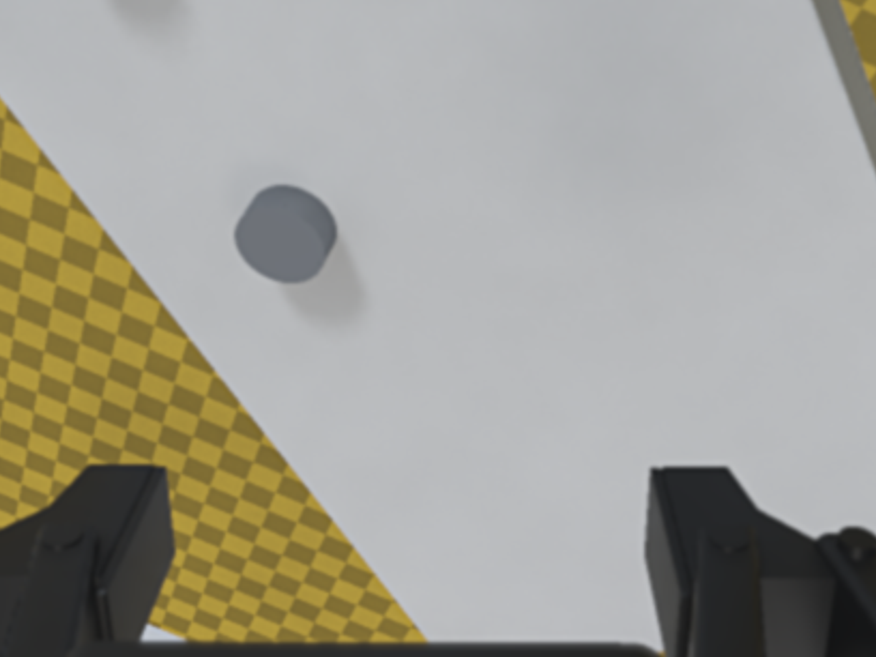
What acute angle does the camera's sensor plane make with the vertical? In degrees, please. 46
